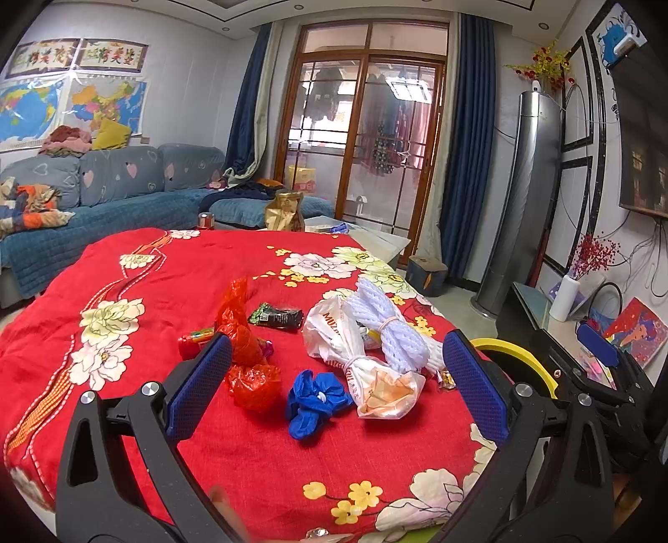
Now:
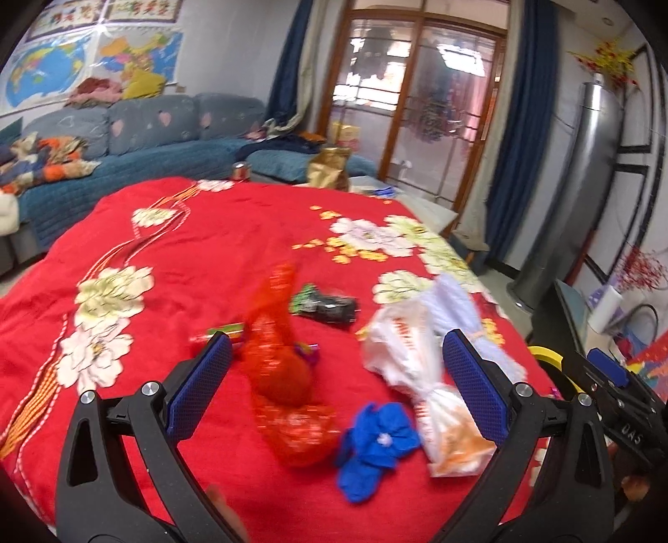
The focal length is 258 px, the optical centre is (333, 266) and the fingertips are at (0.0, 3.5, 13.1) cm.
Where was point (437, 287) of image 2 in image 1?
[360, 291]
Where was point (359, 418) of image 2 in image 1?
[299, 380]
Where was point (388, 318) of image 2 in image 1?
[319, 314]
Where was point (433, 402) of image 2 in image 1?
[355, 367]
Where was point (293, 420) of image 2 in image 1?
[249, 375]
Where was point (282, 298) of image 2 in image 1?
[240, 296]
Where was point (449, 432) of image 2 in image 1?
[370, 387]
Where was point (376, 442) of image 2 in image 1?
[313, 396]
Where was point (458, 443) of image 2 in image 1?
[377, 394]
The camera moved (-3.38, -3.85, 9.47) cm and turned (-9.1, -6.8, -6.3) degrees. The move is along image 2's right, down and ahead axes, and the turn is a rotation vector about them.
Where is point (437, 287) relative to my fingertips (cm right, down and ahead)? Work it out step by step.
In image 1: (360, 291)
Lens distortion: too large to triangulate
Depth ≈ 26.0 cm
Right of the camera ≈ 11.1 cm
Down from the camera ≈ 2.3 cm
From the fingertips = (right, down, depth) - fingertips = (11.1, 2.3, 26.0) - (0.0, 3.5, 13.1) = (11.1, -1.2, 12.9) cm
Between the fingers? no
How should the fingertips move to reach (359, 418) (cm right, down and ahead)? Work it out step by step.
In image 1: (299, 380)
Lens distortion: too large to triangulate
Depth ≈ 15.6 cm
Right of the camera ≈ 1.8 cm
Down from the camera ≈ 10.6 cm
From the fingertips = (right, down, depth) - fingertips = (1.8, 10.6, 15.6) - (0.0, 3.5, 13.1) = (1.8, 7.1, 2.5) cm
Between the fingers? no
